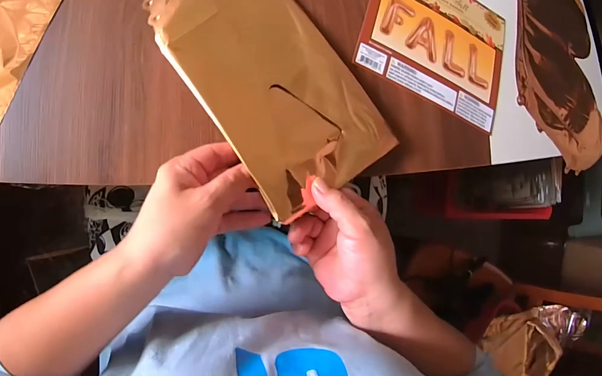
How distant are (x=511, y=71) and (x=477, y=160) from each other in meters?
0.13

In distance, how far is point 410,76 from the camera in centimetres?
36.6

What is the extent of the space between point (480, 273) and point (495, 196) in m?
0.23

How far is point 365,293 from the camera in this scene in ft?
0.97

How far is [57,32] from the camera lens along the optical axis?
0.905 feet

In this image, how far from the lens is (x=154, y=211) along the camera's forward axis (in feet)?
0.81

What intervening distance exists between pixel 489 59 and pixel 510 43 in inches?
2.20

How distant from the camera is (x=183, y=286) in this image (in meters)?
0.38

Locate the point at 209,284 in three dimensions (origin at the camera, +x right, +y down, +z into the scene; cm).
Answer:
(-9.5, 10.7, 38.6)

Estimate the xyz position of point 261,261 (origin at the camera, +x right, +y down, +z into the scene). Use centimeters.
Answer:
(-4.5, 8.8, 43.6)

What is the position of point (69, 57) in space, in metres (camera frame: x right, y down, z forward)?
(-0.214, -0.119, 0.281)

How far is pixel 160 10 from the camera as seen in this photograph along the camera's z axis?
0.976ft

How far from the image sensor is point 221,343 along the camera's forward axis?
0.26 meters

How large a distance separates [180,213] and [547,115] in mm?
476

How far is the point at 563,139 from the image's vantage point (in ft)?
1.43

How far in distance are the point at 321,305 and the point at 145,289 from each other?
0.623 feet

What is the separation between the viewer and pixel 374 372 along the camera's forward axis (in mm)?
235
